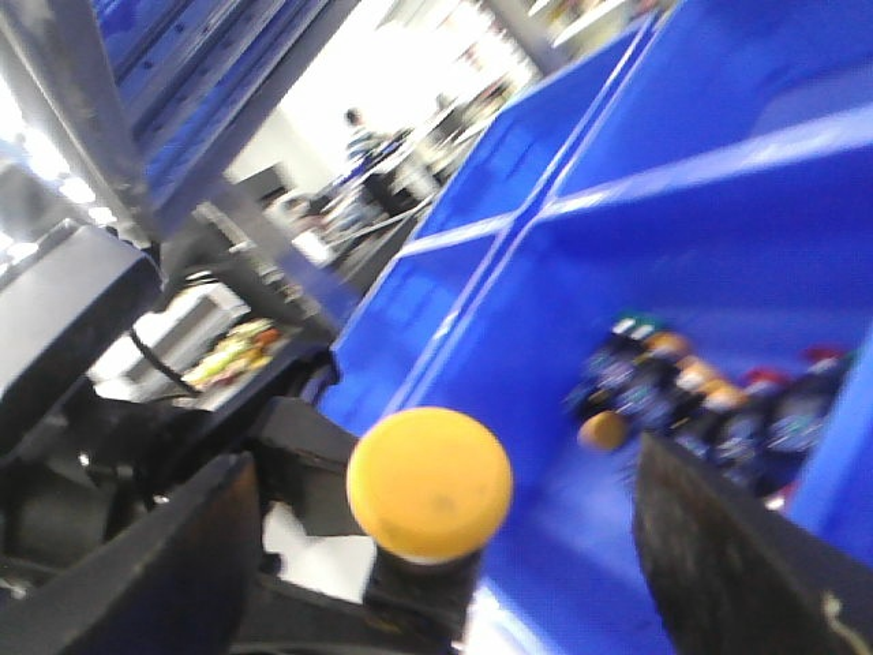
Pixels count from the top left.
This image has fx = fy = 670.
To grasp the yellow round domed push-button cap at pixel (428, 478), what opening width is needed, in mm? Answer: 37 millimeters, roughly.
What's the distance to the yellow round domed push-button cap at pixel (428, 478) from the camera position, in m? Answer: 0.155 meters.
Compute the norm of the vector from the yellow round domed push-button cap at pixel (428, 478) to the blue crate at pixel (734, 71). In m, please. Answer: My estimate is 0.712 meters.
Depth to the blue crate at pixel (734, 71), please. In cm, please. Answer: 72.0 centimeters from the camera.
